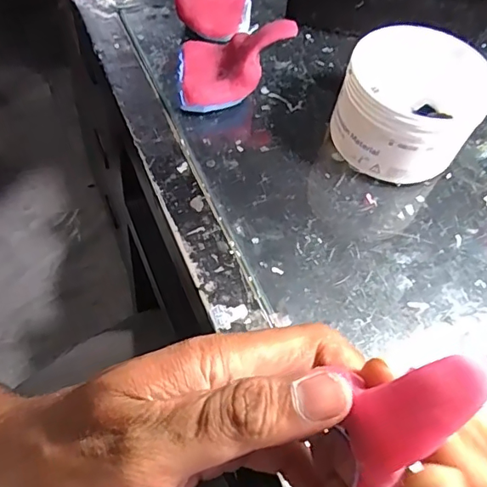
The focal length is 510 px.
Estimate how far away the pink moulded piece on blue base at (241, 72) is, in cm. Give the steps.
Edges: (178, 61), (297, 34)
Physical span ≈ 8.9 cm
Span in the image = √((297 - 178)² + (61 - 34)²) = 122 px
Depth = focal length × physical span / span in the image = 510 × 8.9 / 122 = 37.2 cm
